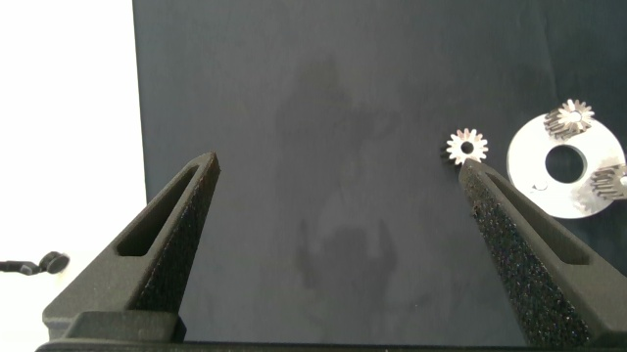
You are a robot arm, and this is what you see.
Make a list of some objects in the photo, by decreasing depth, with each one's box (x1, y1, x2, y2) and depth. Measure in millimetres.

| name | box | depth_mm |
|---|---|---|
| silver metal gear | [446, 128, 489, 165] | 407 |
| silver metal gear | [545, 99, 595, 140] | 382 |
| silver metal gear | [591, 164, 627, 200] | 382 |

